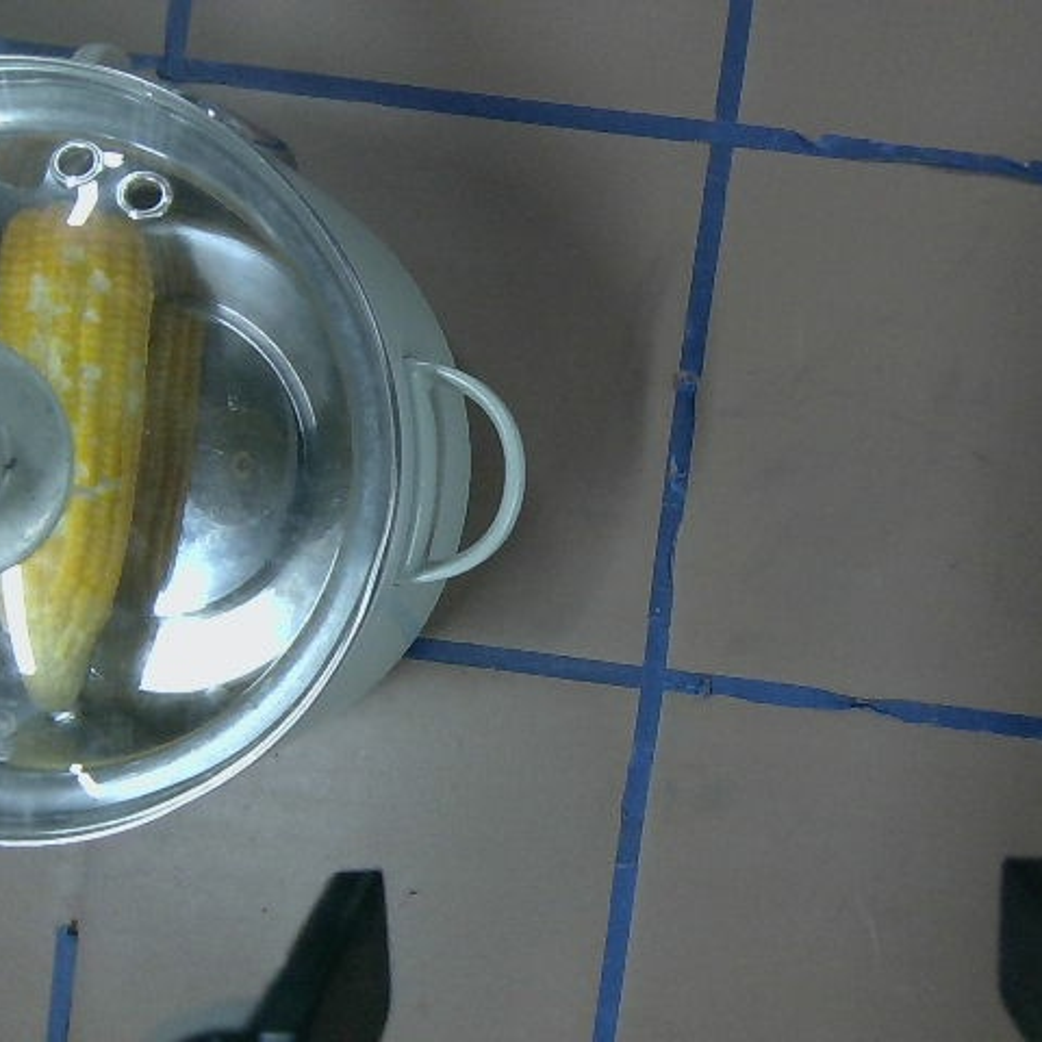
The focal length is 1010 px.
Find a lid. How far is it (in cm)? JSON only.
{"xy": [157, 389], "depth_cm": 38.5}
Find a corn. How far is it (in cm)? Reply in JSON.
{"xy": [74, 291], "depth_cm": 35.2}
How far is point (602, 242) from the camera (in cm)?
43.7
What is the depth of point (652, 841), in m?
0.446
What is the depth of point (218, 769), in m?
0.313
